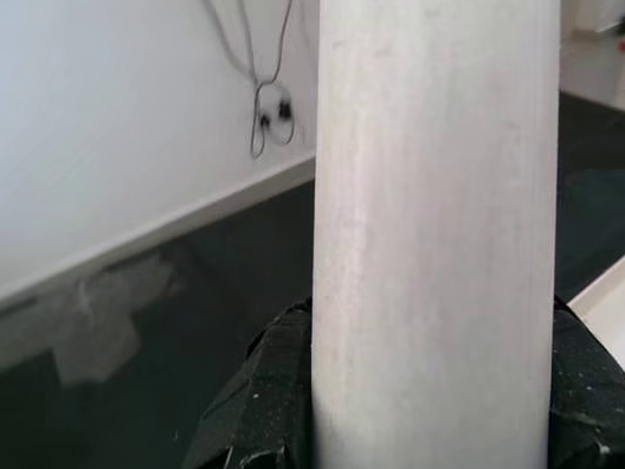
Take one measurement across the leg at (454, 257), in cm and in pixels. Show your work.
Real span ≈ 3.3 cm
Edge pixels: (313, 255), (552, 260)
Span in pixels = √((552 − 313)² + (260 − 255)²) = 239 px
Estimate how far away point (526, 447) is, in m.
0.063
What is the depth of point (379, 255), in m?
0.061
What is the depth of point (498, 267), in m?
0.060
